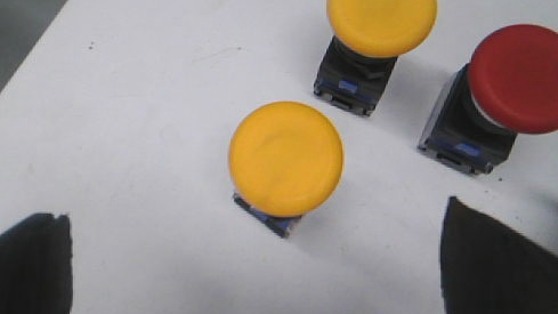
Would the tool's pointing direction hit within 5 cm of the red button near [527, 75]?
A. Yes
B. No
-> B
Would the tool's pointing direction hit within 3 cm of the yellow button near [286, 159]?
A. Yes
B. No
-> A
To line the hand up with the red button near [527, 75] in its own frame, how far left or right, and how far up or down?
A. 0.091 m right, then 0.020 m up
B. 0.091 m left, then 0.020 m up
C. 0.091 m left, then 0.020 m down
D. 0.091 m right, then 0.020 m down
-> A
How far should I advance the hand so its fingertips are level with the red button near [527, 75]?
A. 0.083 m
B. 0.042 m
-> A
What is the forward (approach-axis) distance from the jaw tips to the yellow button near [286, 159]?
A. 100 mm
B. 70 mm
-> B
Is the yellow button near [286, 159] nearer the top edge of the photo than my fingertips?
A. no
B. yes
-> B
